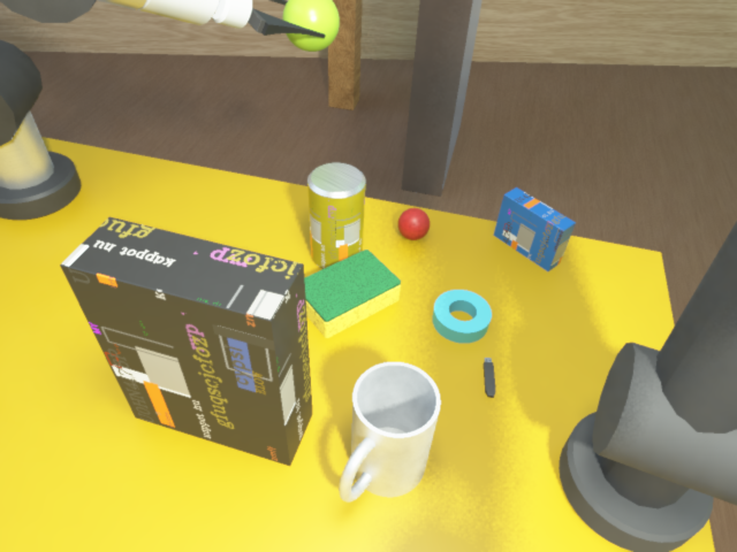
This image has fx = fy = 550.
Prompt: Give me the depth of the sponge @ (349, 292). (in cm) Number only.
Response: 62.4

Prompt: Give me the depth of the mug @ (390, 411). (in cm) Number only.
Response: 51.9

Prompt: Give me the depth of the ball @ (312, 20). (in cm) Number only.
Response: 62.5

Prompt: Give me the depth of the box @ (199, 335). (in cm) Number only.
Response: 40.2

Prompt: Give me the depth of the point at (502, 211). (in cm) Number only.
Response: 72.1

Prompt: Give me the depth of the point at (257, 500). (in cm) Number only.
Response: 48.9

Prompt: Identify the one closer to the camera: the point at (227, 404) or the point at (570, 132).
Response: point at (227, 404)

